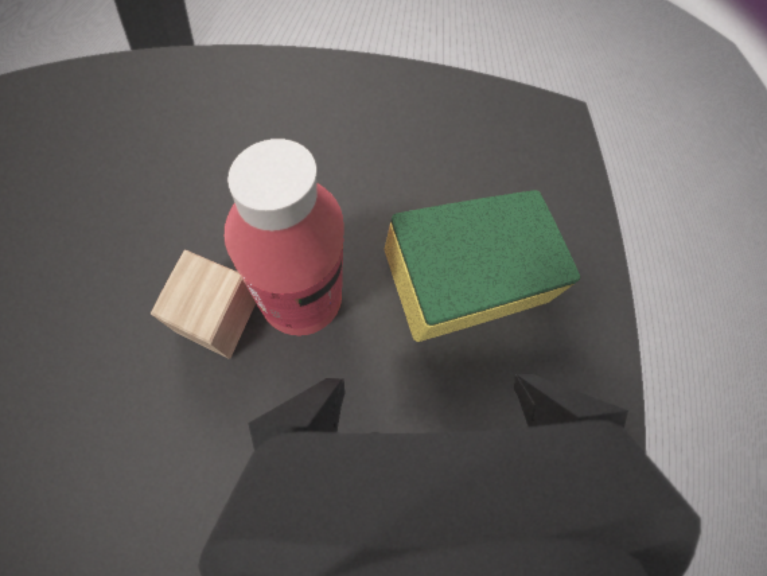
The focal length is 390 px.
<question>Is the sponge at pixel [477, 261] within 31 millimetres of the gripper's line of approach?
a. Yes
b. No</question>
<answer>b. No</answer>
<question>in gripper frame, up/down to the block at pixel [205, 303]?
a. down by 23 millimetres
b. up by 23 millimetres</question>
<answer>b. up by 23 millimetres</answer>
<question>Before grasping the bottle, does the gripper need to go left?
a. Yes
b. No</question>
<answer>a. Yes</answer>
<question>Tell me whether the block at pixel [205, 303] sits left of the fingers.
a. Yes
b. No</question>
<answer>a. Yes</answer>
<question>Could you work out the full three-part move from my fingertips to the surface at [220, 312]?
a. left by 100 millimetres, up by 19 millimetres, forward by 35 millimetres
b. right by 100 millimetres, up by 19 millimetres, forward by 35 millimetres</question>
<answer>a. left by 100 millimetres, up by 19 millimetres, forward by 35 millimetres</answer>
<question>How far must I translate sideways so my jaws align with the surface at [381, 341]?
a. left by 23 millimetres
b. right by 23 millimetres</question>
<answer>a. left by 23 millimetres</answer>
